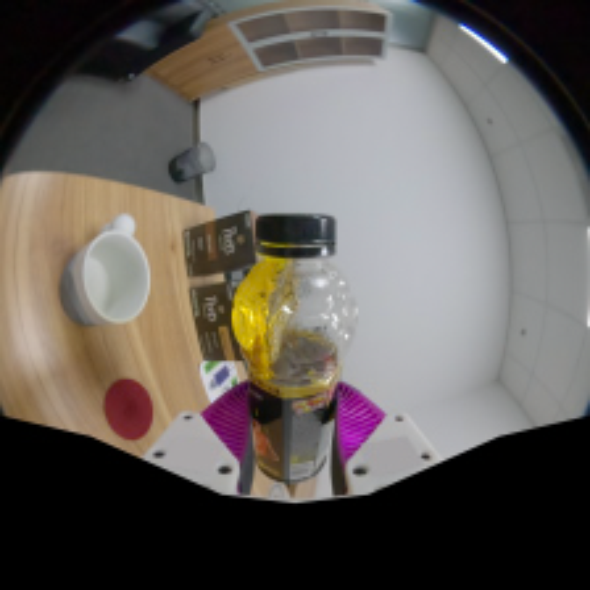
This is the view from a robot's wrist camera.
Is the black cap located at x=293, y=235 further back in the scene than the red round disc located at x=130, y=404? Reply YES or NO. NO
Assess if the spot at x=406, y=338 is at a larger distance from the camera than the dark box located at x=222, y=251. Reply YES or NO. YES
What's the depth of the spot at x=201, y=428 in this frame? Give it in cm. 8.2 cm.
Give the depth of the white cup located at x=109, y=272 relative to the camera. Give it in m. About 0.201 m.
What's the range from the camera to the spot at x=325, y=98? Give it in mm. It's about 1327 mm away.
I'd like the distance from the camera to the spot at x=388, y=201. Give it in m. The camera is 1.430 m from the spot at x=388, y=201.
